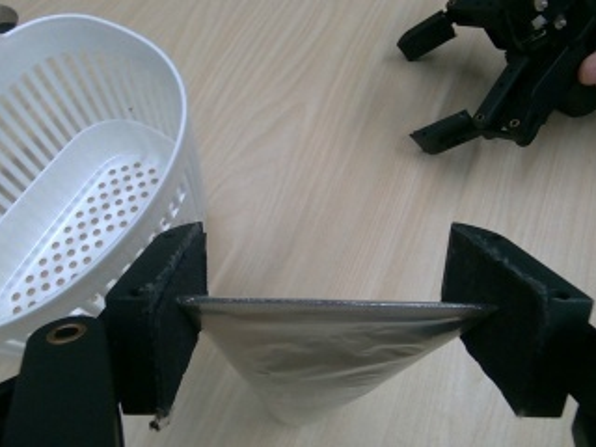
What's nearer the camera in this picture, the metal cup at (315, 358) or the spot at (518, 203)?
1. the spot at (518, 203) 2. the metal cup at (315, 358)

2

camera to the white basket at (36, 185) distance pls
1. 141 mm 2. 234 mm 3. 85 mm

2

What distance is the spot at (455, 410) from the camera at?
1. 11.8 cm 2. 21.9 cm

2

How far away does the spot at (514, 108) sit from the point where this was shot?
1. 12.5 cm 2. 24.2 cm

2

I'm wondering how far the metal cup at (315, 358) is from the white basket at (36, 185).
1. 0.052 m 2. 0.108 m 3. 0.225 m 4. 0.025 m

3

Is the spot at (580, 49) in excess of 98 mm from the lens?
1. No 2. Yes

2

